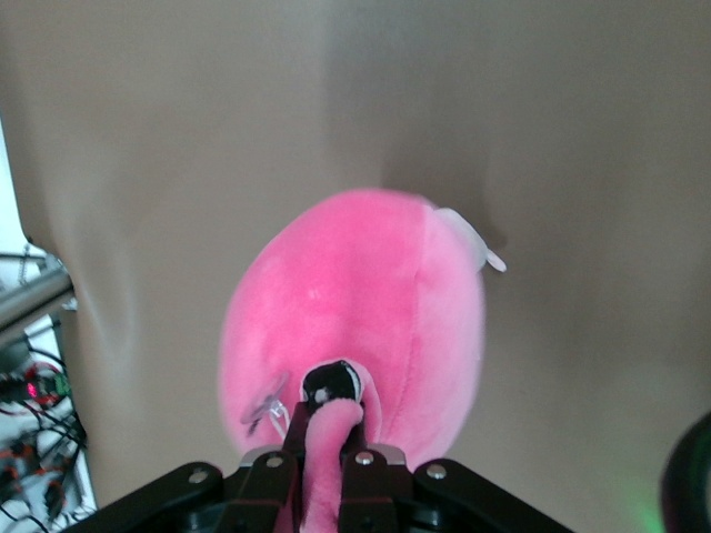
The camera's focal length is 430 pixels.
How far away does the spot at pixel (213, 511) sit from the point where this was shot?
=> 10.6 centimeters
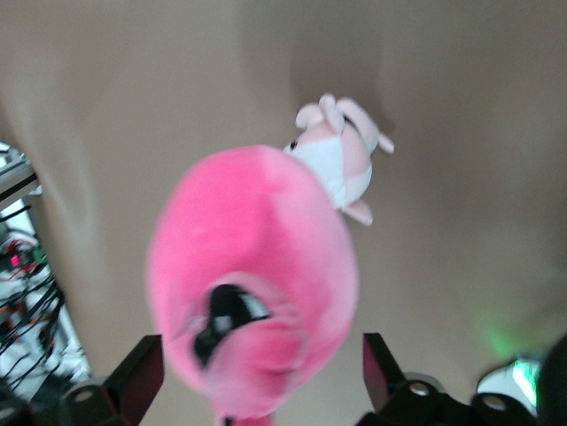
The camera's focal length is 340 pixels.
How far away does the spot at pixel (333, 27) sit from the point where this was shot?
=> 45.4 centimeters
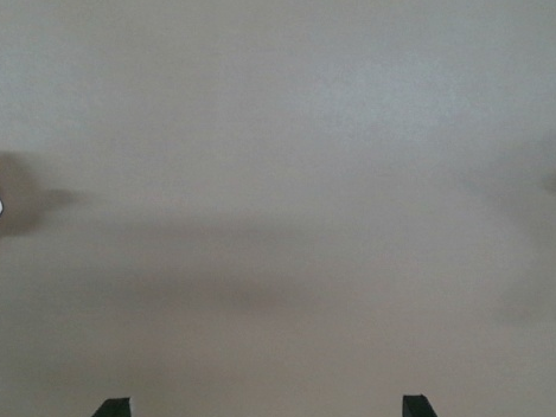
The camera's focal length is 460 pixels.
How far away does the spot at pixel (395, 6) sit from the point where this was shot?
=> 61.8 centimeters
